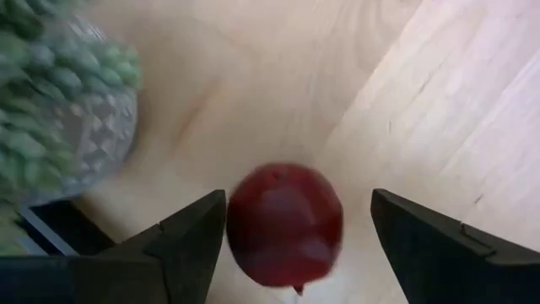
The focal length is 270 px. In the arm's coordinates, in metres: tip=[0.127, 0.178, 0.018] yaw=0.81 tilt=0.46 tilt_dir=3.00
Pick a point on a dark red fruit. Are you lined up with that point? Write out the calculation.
Dark red fruit: pixel (285, 224)
Spot straight below the gripper: (297, 199)
Gap right in the image ≈ -0.002 m
Gap up in the image ≈ -0.006 m
Image right, in the arm's axes = (cos(yaw), sin(yaw)) = (cos(0.81), sin(0.81)) = (0.689, 0.724)
Image up, in the arm's axes = (-sin(yaw), cos(yaw)) = (-0.724, 0.689)
Move = gap right × image right + gap up × image up = -0.002 × (0.689, 0.724) + (-0.006) × (-0.724, 0.689) = (0.003, -0.006) m
Goal = tip + move = (0.127, 0.178) + (0.003, -0.006) = (0.130, 0.172) m
Length of the move = √(0.003² + (-0.006)²) = 0.007 m
Lined up (within 0.02 m)? 0.007 < 0.02, so yes
